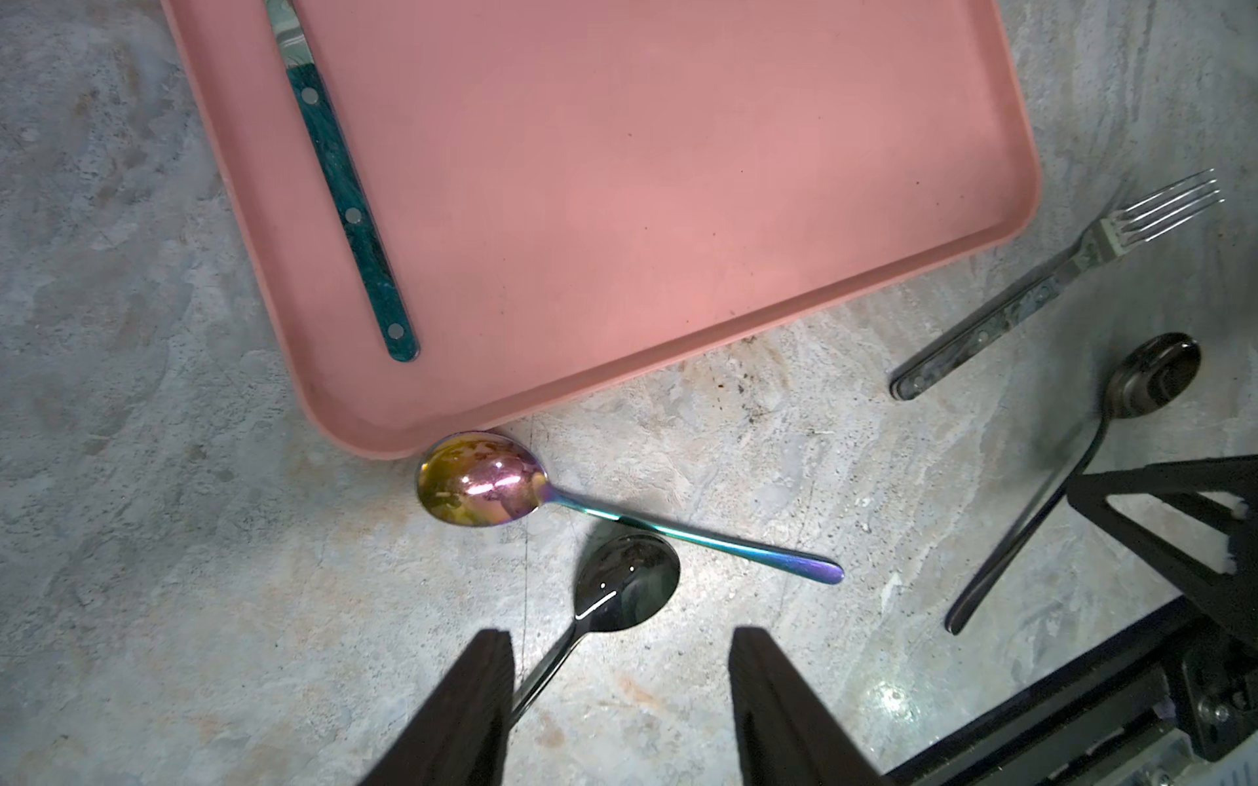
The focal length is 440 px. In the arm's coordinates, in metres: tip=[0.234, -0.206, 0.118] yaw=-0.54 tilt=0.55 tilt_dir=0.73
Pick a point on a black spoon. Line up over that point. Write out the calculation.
Black spoon: pixel (628, 583)
Where the gripper would land: (580, 526)
Error right in the picture ≈ 0.019 m
Error up in the picture ≈ -0.020 m
Picture right, in the arm's axes = (cos(yaw), sin(yaw)) = (cos(-0.54), sin(-0.54)) = (0.858, -0.514)
Picture up, in the arm's axes = (-sin(yaw), cos(yaw)) = (0.514, 0.858)
Move = error right × picture right + error up × picture up = 0.019 × (0.858, -0.514) + (-0.020) × (0.514, 0.858) = (0.006, -0.027) m
Goal = tip + move = (0.234, -0.206) + (0.006, -0.027) = (0.240, -0.233) m
Length of the move = √(0.006² + (-0.027)²) = 0.028 m
Lined up before moving (within 0.02 m)? 0.028 ≥ 0.02, so no
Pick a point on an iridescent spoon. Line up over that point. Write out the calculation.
Iridescent spoon: pixel (482, 487)
Where the gripper would land: (580, 526)
Error right in the picture ≈ -0.041 m
Error up in the picture ≈ 0.021 m
Picture right, in the arm's axes = (cos(yaw), sin(yaw)) = (cos(-0.54), sin(-0.54)) = (0.858, -0.514)
Picture up, in the arm's axes = (-sin(yaw), cos(yaw)) = (0.514, 0.858)
Move = error right × picture right + error up × picture up = -0.041 × (0.858, -0.514) + 0.021 × (0.514, 0.858) = (-0.024, 0.039) m
Goal = tip + move = (0.234, -0.206) + (-0.024, 0.039) = (0.210, -0.167) m
Length of the move = √((-0.024)² + 0.039²) = 0.046 m
Lined up before moving (within 0.02 m)? 0.046 ≥ 0.02, so no
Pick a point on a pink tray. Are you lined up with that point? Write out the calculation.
Pink tray: pixel (645, 169)
Where the gripper would land: (580, 526)
Error right in the picture ≈ 0.032 m
Error up in the picture ≈ 0.159 m
Picture right, in the arm's axes = (cos(yaw), sin(yaw)) = (cos(-0.54), sin(-0.54)) = (0.858, -0.514)
Picture up, in the arm's axes = (-sin(yaw), cos(yaw)) = (0.514, 0.858)
Move = error right × picture right + error up × picture up = 0.032 × (0.858, -0.514) + 0.159 × (0.514, 0.858) = (0.109, 0.120) m
Goal = tip + move = (0.234, -0.206) + (0.109, 0.120) = (0.343, -0.086) m
Length of the move = √(0.109² + 0.120²) = 0.162 m
Lined up (within 0.02 m)? 0.162 ≥ 0.02, so no
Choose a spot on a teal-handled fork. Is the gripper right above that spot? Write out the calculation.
Teal-handled fork: pixel (348, 197)
Where the gripper would land: (580, 526)
Error right in the picture ≈ -0.098 m
Error up in the picture ≈ 0.134 m
Picture right, in the arm's axes = (cos(yaw), sin(yaw)) = (cos(-0.54), sin(-0.54)) = (0.858, -0.514)
Picture up, in the arm's axes = (-sin(yaw), cos(yaw)) = (0.514, 0.858)
Move = error right × picture right + error up × picture up = -0.098 × (0.858, -0.514) + 0.134 × (0.514, 0.858) = (-0.015, 0.165) m
Goal = tip + move = (0.234, -0.206) + (-0.015, 0.165) = (0.219, -0.041) m
Length of the move = √((-0.015)² + 0.165²) = 0.166 m
Lined up (within 0.02 m)? 0.166 ≥ 0.02, so no
